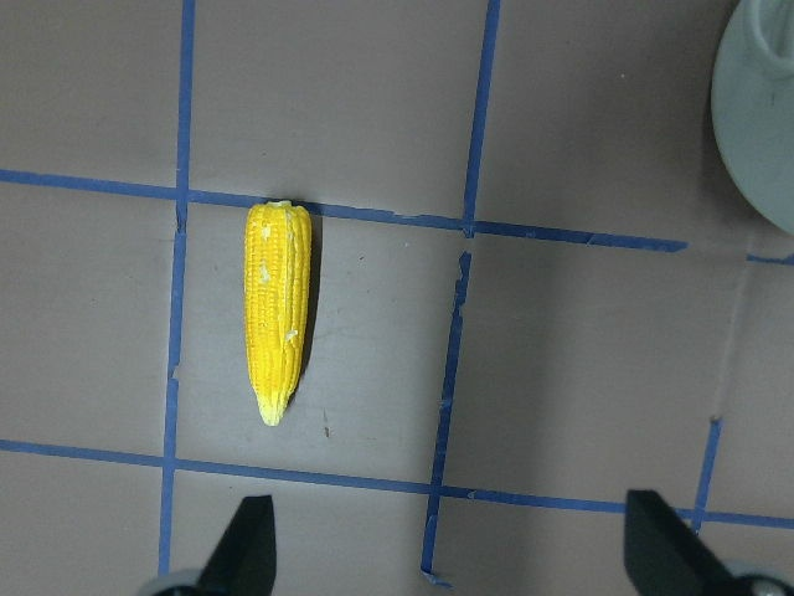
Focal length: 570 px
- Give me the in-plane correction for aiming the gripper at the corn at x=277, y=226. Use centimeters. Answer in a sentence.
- It needs 10.7 centimetres to the left and 8.4 centimetres up.
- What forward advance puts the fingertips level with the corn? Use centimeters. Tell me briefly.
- 29.1 centimetres from the fingertips.
